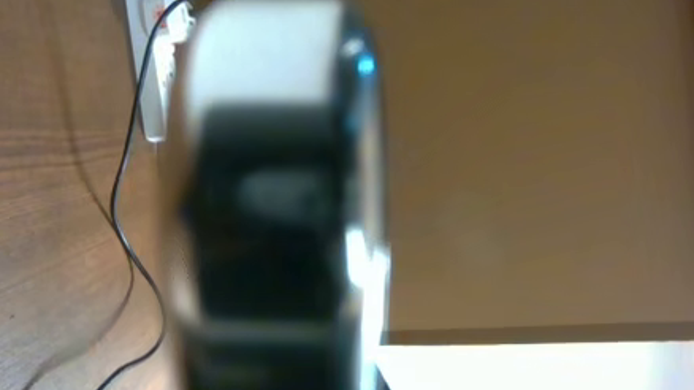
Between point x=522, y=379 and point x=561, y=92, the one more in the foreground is point x=561, y=92.
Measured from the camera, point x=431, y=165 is 92.0 centimetres away.
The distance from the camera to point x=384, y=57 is 90.9 centimetres.
